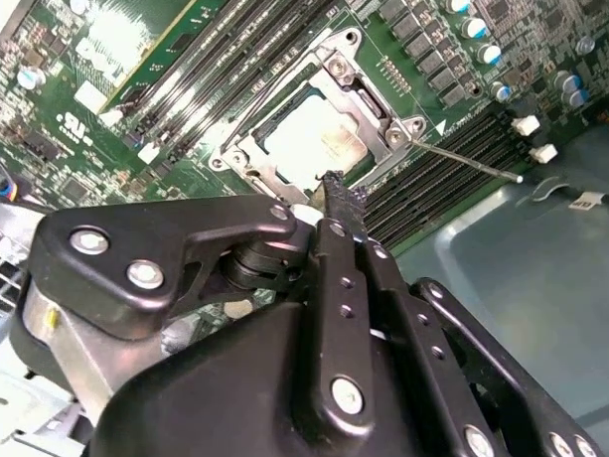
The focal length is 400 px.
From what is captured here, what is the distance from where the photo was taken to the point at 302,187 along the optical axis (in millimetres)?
217

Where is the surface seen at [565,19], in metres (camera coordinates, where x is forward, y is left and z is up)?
(0.181, -0.121, 0.097)

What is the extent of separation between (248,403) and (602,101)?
23.3cm

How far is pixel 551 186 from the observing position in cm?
20.1

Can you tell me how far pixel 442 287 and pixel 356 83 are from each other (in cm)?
11.5

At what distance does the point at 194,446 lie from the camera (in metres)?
0.052

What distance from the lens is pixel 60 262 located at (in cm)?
6.5

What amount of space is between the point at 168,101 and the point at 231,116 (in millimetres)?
32

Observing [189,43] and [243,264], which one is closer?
[243,264]

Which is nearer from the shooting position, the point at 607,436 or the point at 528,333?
the point at 607,436

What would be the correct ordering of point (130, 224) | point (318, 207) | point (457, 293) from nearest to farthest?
1. point (130, 224)
2. point (318, 207)
3. point (457, 293)

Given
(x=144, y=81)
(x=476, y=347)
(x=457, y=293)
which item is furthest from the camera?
(x=457, y=293)

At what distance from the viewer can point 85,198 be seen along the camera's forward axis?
0.750 feet

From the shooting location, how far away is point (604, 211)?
0.574 ft

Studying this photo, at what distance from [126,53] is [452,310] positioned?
18.3 centimetres

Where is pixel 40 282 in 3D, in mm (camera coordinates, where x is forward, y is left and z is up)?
(69, 47, -10)

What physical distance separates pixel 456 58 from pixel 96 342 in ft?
0.628

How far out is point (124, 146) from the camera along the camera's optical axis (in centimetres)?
21.2

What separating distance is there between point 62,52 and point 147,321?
0.590 ft

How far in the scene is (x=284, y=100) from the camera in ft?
0.641

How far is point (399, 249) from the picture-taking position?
0.246 meters

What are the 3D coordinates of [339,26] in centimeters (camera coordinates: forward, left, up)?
(18.2, -1.6, 9.4)

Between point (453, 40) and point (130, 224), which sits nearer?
point (130, 224)
